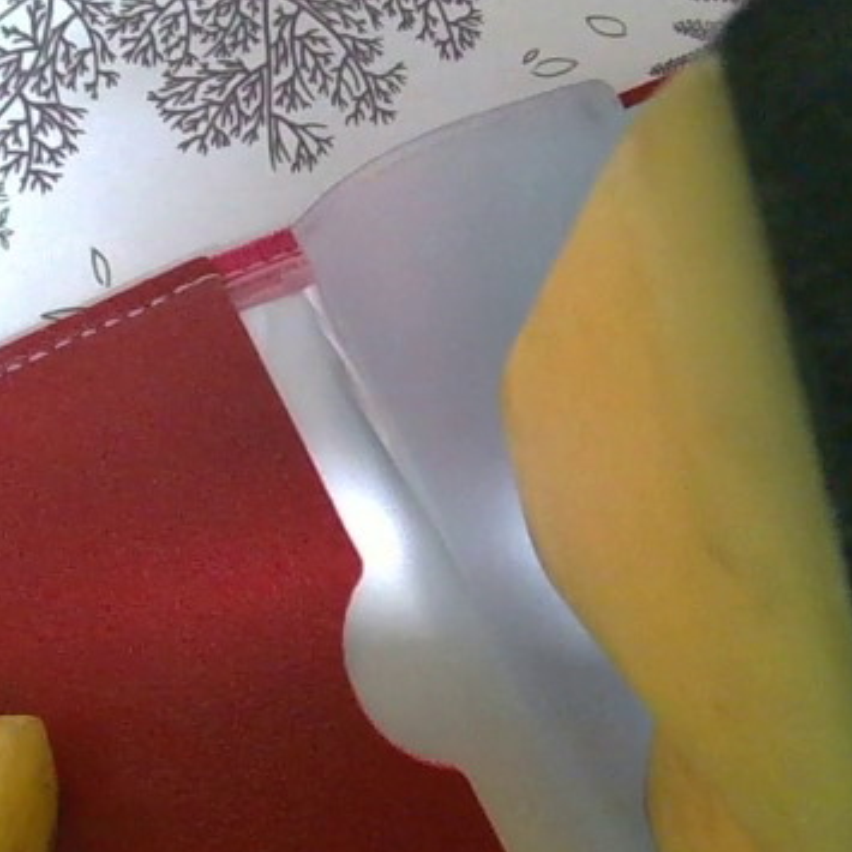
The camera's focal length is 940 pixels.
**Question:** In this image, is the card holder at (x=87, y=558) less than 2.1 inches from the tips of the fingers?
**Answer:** Yes.

